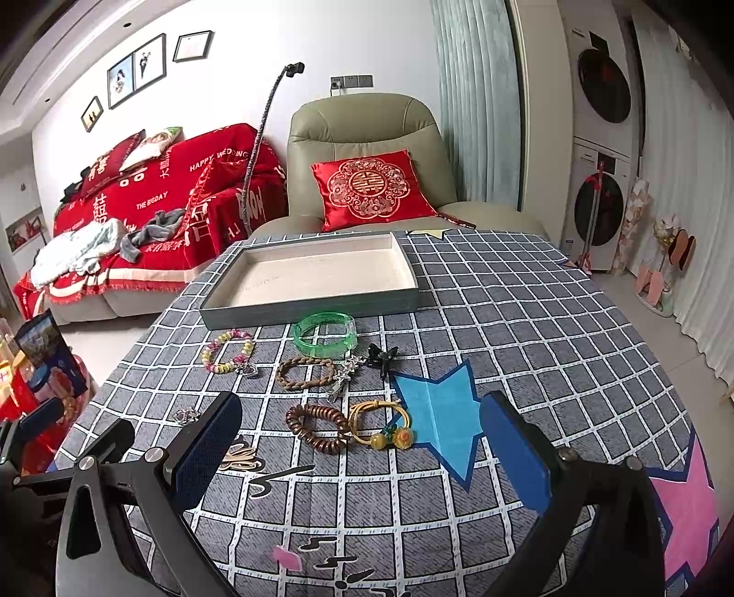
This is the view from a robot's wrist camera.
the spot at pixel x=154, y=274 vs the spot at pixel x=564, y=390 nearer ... The spot at pixel x=564, y=390.
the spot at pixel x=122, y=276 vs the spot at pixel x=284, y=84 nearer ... The spot at pixel x=122, y=276.
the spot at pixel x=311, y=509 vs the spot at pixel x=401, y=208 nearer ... The spot at pixel x=311, y=509.
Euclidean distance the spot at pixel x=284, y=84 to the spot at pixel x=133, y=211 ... 1327 millimeters.
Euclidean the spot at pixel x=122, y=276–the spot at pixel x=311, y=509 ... 1460 millimeters.
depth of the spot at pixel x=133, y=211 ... 1397 millimeters.
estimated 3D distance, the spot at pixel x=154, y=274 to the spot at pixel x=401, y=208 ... 1092 millimeters.
